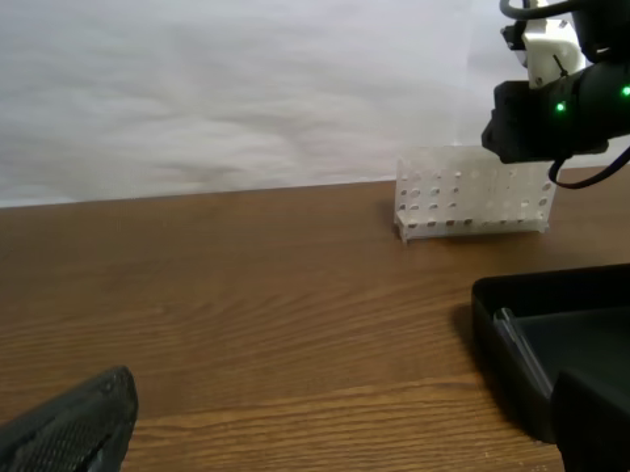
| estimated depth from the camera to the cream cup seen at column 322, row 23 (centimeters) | Cream cup not found. |
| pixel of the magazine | Not visible. |
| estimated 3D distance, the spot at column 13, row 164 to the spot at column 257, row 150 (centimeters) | 31.9 |
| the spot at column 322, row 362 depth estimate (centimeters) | 33.4 |
